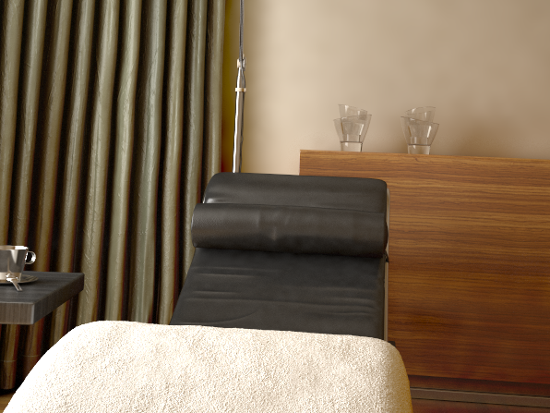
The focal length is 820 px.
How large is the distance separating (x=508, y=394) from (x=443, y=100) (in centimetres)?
121

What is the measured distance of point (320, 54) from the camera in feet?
11.6

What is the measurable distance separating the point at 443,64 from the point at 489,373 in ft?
4.22

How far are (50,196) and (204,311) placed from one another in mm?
1040

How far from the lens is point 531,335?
302cm

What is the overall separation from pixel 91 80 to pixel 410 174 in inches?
49.9

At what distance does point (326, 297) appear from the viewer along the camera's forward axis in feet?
7.45

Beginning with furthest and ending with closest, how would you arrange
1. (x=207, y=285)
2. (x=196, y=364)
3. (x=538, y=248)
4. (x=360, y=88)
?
(x=360, y=88)
(x=538, y=248)
(x=207, y=285)
(x=196, y=364)

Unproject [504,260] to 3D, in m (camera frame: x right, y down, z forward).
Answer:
(0.85, 0.20, 3.03)

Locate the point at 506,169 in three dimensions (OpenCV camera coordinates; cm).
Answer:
(86, -14, 301)

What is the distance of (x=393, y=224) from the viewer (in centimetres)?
307

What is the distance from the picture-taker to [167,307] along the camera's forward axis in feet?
10.6

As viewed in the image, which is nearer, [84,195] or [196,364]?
[196,364]

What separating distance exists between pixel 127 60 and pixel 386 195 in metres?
1.22

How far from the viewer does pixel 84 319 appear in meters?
3.14

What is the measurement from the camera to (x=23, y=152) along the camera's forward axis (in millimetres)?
2902

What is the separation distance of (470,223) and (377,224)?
828mm

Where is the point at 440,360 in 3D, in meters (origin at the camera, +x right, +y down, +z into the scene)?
(0.61, 0.56, 3.07)

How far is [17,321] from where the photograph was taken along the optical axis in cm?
169

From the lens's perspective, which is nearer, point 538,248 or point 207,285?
point 207,285

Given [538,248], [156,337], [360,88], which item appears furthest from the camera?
[360,88]

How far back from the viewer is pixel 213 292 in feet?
7.54
